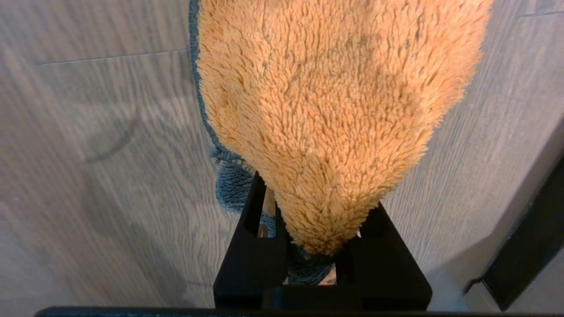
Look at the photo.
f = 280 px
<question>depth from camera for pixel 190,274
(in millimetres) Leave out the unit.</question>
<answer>366</answer>
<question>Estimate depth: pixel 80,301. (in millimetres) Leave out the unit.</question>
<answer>373</answer>
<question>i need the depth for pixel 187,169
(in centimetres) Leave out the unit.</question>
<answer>27</answer>
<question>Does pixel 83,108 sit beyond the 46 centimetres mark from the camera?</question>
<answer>No.</answer>
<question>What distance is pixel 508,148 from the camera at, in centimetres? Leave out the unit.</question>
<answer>32</answer>
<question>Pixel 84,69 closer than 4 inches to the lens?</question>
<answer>No.</answer>
